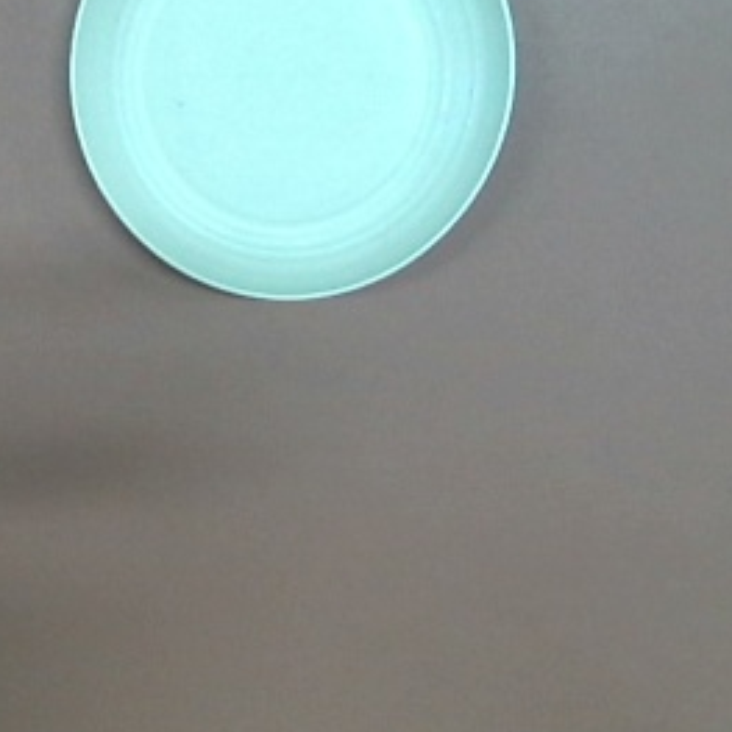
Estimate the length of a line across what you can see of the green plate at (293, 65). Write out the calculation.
True span ≈ 22.5 cm
Opposite edges: (68, 69), (516, 69)
Apparent span = 516 − 68 = 448 px
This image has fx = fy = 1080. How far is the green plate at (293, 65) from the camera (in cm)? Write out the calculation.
Depth = focal length × true span / apparent span = 1080 × 22.5 / 448 = 54.2 cm
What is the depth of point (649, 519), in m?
0.624
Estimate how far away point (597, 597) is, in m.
0.639
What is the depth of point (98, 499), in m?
0.633
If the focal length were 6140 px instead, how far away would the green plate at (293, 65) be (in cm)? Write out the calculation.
Depth = focal length × true span / apparent span = 6140 × 22.5 / 448 = 308.4 cm
